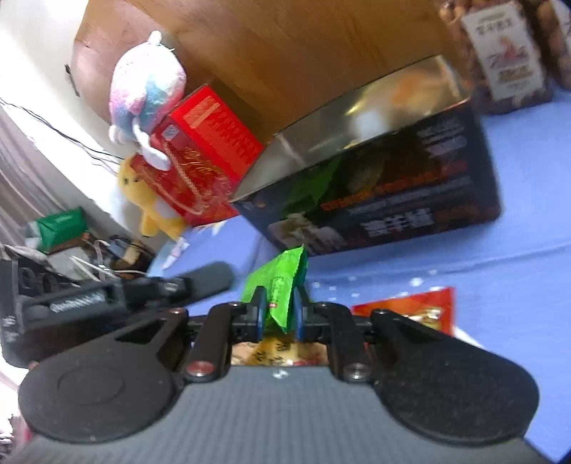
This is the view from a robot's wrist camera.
what depth is the surface at <471, 115> at 4.1 inches.
what depth is the surface at <283, 108> at 13.0 inches.
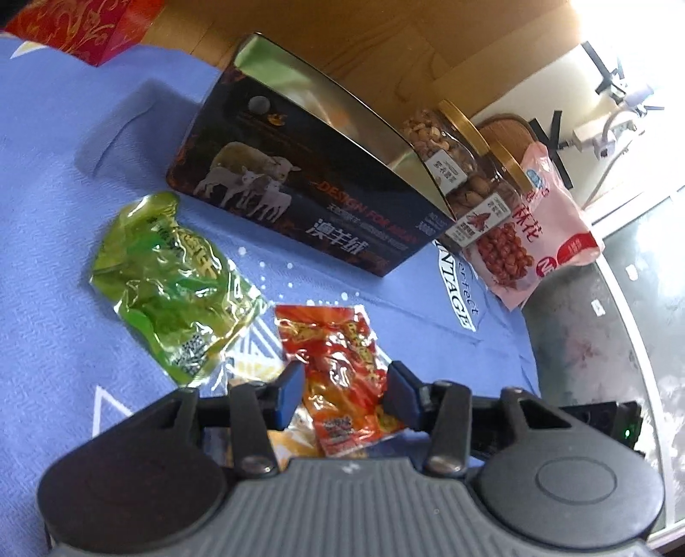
what depth is the surface at <327, 271> at 8.7 inches.
what depth is the surface at <279, 64> at 7.9 inches.
